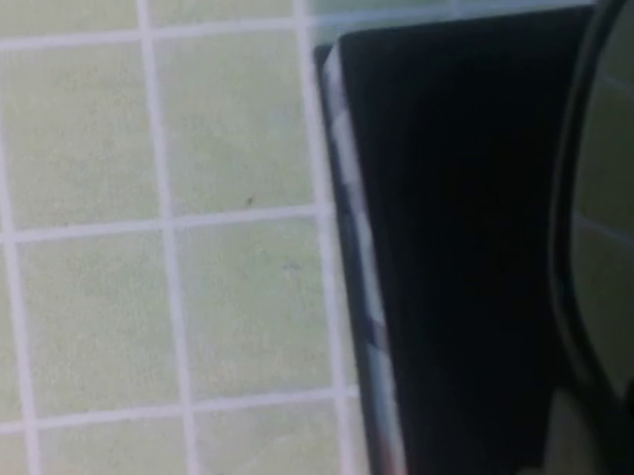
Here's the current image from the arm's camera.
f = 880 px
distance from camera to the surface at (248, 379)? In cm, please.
Approx. 22.8 cm.
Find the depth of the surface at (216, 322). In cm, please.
Approx. 22.8 cm.
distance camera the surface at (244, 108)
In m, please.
Approx. 0.233 m.
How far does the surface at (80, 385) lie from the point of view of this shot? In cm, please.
Approx. 22.5 cm.
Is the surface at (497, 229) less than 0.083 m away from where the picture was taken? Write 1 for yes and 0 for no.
0
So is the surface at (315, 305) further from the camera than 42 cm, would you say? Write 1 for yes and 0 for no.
0
